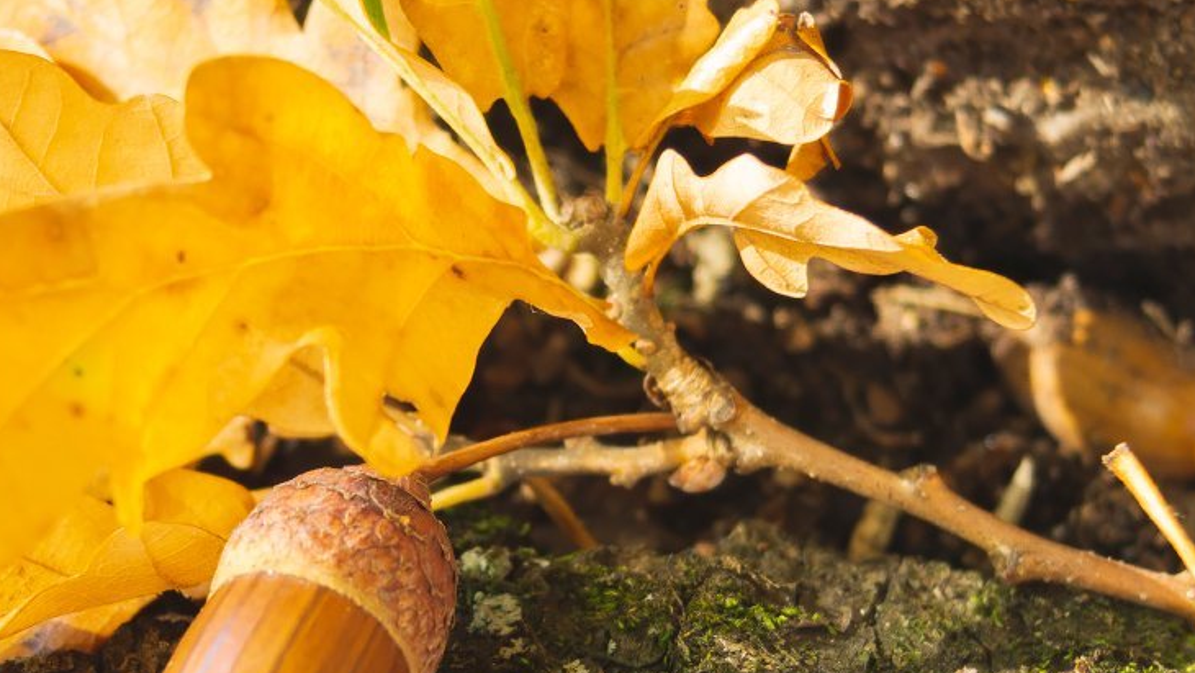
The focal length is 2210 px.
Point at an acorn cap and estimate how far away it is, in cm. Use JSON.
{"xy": [357, 554], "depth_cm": 16.2}
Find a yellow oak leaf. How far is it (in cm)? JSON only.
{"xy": [205, 311], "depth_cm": 15.3}
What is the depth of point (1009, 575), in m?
0.185
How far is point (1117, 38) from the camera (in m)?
0.201
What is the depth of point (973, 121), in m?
0.218
